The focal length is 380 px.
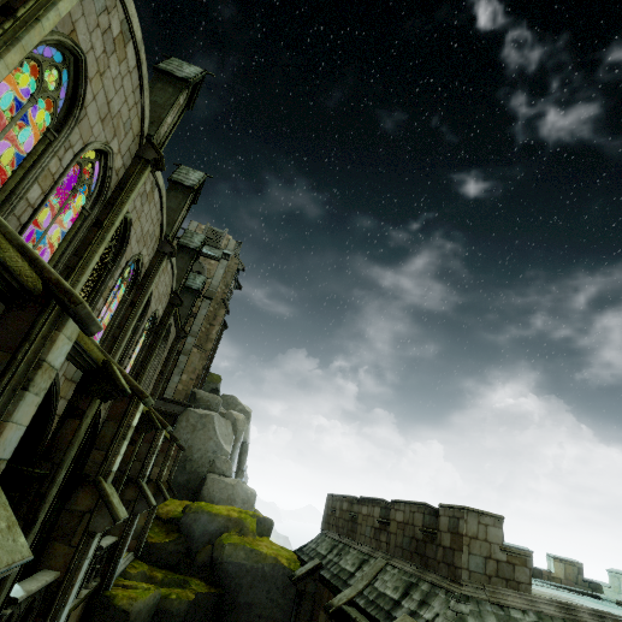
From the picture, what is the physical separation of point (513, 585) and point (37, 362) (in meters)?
12.5

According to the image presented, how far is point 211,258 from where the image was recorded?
36.0 meters

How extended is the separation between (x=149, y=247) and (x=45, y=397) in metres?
12.2

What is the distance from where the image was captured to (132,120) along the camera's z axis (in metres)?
12.4

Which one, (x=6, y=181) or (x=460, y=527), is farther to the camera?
(x=460, y=527)

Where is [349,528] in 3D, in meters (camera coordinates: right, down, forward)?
(1.89, 10.62, 18.56)

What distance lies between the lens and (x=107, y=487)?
31.0ft

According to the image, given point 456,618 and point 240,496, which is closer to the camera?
point 456,618

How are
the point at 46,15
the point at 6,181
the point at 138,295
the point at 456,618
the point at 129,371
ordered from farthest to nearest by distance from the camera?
the point at 129,371, the point at 138,295, the point at 456,618, the point at 6,181, the point at 46,15

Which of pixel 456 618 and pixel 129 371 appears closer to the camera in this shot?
pixel 456 618

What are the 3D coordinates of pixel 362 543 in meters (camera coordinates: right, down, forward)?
(2.27, 10.16, 16.62)

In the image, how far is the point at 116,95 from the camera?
11.0 m

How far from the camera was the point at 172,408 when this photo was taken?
1174 inches

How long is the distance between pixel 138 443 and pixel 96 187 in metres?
8.14

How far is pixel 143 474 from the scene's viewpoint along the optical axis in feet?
49.0

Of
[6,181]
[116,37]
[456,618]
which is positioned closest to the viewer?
[6,181]

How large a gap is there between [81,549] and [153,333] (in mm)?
15136

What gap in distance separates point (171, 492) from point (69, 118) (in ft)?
75.1

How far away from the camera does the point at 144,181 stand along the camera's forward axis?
48.6ft

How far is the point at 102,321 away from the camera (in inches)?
649

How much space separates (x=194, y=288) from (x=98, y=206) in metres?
19.1

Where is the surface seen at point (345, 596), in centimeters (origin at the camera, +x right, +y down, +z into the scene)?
(122, 990, 1320)

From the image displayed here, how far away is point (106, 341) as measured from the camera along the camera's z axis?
16233 mm
